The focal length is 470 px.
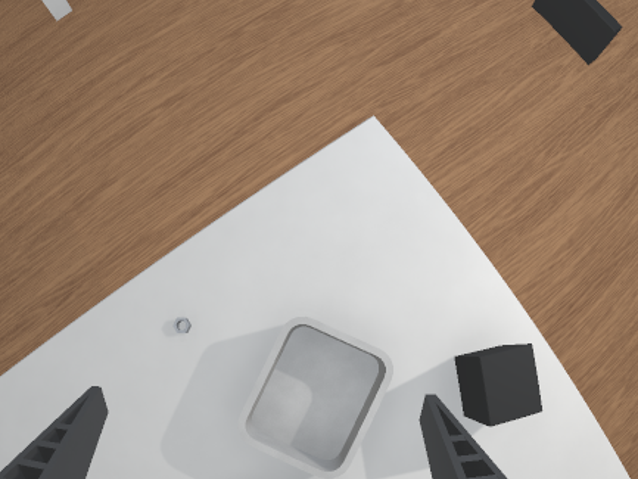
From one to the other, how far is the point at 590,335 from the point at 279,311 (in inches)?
43.61

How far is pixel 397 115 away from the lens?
1341 millimetres

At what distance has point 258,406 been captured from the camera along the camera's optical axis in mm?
457

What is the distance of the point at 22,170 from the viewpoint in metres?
1.302

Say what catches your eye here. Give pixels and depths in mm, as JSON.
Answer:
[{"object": "box", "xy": [498, 383], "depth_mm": 388}, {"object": "nut", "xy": [179, 322], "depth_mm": 475}]

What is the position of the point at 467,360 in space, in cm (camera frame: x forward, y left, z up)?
(42.7, -14.3, -11.5)

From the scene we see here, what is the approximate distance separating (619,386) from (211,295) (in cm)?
126.5

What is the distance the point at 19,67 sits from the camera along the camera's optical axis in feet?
4.589

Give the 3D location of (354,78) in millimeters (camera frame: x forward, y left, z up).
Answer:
(1370, -110, 484)

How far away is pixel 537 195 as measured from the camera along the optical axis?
4.226 feet

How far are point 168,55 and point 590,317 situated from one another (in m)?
1.523

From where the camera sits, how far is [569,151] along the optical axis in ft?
4.342

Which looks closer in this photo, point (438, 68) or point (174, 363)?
point (174, 363)

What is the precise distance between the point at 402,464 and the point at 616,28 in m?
1.465

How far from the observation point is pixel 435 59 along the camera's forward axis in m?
1.390

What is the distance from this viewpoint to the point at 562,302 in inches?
47.85
